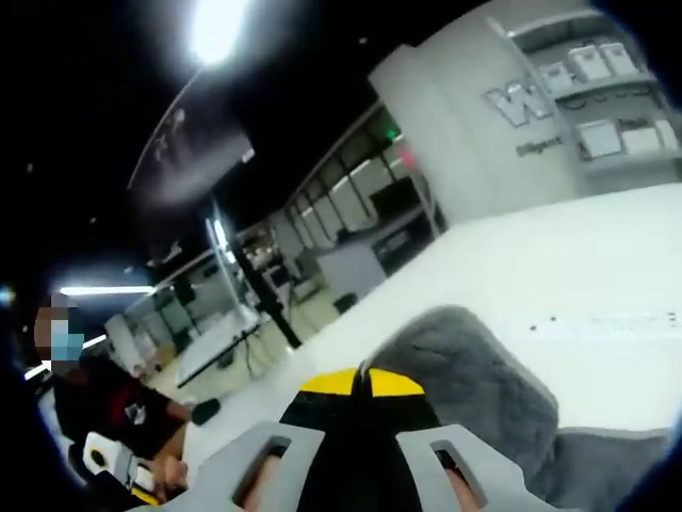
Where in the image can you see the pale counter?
(554, 277)

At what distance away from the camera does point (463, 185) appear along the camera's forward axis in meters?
2.125

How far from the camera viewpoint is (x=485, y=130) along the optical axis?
5.582ft

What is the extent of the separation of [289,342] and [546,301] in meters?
0.671

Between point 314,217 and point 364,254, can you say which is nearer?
point 364,254

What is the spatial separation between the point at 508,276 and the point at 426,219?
2.287 meters

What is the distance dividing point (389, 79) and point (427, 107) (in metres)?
0.607

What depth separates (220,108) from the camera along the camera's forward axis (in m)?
0.340

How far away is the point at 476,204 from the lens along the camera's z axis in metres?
2.120

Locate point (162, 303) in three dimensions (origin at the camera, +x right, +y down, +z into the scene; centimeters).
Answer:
(-390.6, 75.0, 328.6)

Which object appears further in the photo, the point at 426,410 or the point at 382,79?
the point at 382,79

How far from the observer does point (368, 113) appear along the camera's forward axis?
2.985 meters

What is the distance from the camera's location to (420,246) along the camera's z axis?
244.8cm

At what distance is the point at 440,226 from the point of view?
2.539 m

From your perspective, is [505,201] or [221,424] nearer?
[221,424]

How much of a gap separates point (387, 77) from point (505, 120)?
1417mm

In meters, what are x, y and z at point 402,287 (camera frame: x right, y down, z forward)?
(0.126, 0.057, 0.600)

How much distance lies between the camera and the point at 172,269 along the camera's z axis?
135.09 inches
